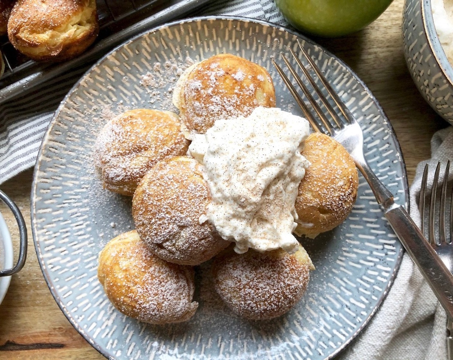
Is the whipped cream dollop at (x=254, y=177) out past 200 millimeters from the camera? Reply YES or NO.

YES

What's the camera's distance to the point at (x=172, y=298), in mm?

approximately 327 millimeters

Tell me the distance from the viewpoint to the fork tine at (x=327, y=85). Use mm.

approximately 347 millimeters

Figure out whether the golden brown pancake ball at (x=176, y=212) or the point at (x=356, y=217) is nearer the camera.

the golden brown pancake ball at (x=176, y=212)

